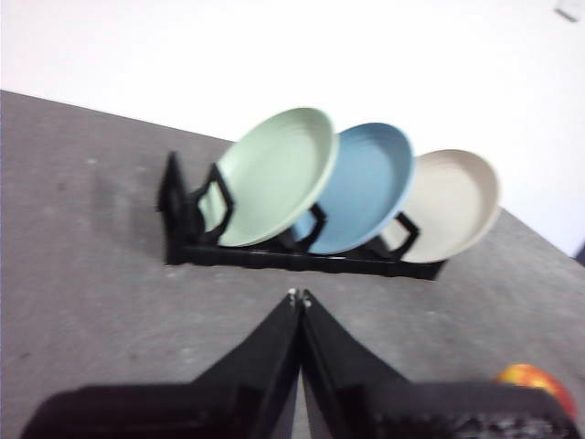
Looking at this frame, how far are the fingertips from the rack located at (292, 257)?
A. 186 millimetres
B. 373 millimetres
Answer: B
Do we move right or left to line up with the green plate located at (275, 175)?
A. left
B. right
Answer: A
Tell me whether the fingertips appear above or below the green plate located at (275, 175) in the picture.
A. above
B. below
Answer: B
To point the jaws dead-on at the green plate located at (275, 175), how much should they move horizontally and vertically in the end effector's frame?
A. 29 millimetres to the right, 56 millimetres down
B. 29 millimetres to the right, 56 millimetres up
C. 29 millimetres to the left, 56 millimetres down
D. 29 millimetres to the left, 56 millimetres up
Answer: C
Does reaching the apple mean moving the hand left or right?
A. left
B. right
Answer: B
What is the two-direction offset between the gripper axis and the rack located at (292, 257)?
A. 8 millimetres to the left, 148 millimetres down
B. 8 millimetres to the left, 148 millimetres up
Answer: A
